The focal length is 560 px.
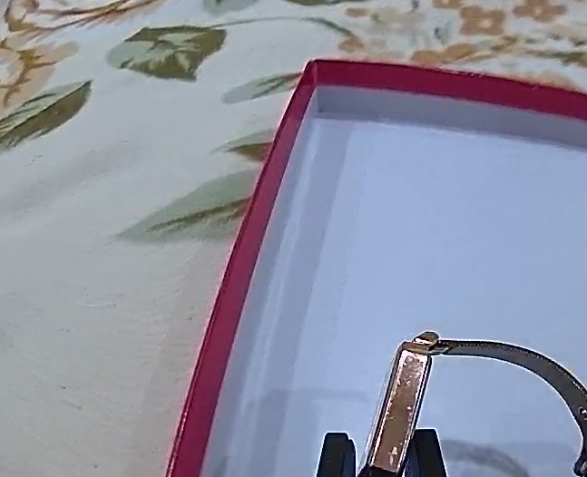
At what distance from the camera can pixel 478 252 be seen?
0.20 meters

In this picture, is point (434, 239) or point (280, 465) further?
point (434, 239)

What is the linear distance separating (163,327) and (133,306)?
0.71 inches

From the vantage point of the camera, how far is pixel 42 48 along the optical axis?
357mm

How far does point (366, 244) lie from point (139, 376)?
0.09 m

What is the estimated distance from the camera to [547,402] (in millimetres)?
156

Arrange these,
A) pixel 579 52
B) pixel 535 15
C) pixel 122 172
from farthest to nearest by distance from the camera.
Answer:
pixel 535 15, pixel 579 52, pixel 122 172

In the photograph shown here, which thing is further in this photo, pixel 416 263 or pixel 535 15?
pixel 535 15

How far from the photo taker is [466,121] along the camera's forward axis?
234 millimetres

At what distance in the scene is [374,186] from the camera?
21.9cm

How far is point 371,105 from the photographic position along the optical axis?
0.785 feet

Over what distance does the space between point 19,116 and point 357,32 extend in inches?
8.38

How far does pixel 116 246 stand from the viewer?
22.9cm

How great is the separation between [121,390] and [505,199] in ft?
0.53

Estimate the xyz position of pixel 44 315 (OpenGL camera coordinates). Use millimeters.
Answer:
(-104, -29, -214)

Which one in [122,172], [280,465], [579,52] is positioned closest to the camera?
[280,465]

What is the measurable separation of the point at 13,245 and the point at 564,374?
23.8cm

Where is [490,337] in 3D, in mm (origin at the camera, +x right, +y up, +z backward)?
(64, -32, -173)

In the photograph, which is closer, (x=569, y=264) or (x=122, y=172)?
(x=569, y=264)

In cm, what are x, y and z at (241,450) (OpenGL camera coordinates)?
(-1.6, -6.1, -15.5)

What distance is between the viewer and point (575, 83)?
27.1 centimetres

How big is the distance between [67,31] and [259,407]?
1.063 feet

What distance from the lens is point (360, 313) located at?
0.601ft
